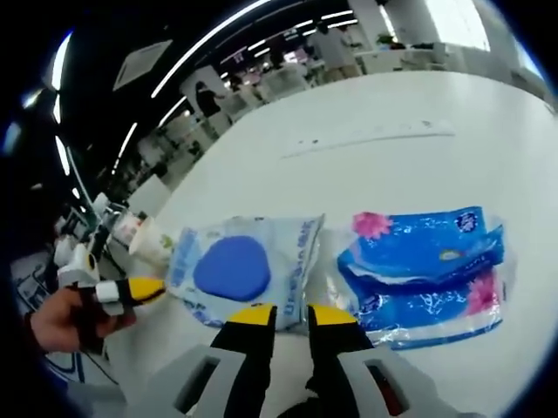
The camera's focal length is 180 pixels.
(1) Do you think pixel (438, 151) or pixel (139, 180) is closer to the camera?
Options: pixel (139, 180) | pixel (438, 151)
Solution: pixel (438, 151)
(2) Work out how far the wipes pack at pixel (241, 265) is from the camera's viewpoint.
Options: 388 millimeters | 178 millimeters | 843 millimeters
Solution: 178 millimeters
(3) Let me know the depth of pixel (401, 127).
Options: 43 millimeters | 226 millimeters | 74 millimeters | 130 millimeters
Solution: 226 millimeters
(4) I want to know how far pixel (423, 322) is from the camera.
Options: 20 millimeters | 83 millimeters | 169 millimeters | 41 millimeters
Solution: 83 millimeters
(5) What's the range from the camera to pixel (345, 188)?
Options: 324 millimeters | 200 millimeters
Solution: 200 millimeters
